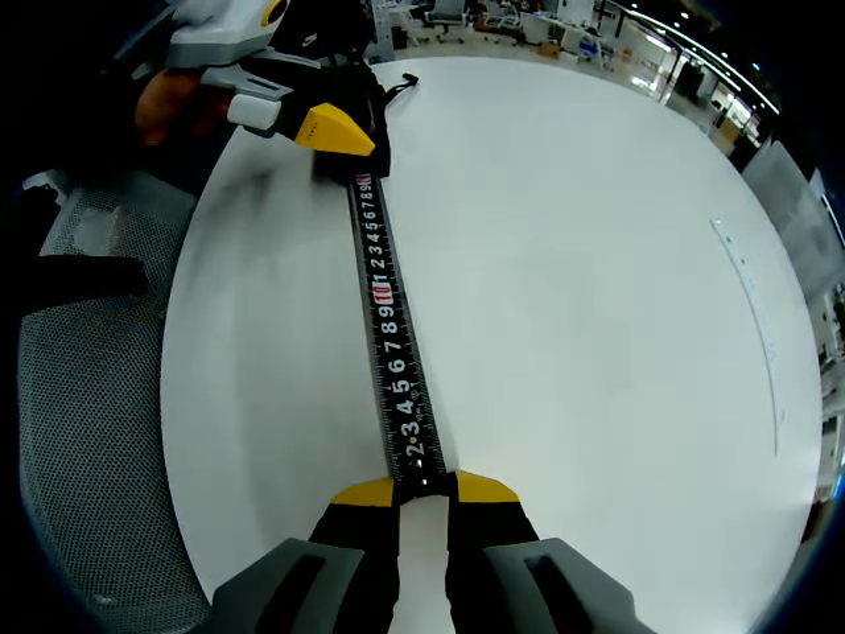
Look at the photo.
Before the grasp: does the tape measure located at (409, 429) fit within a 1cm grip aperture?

No

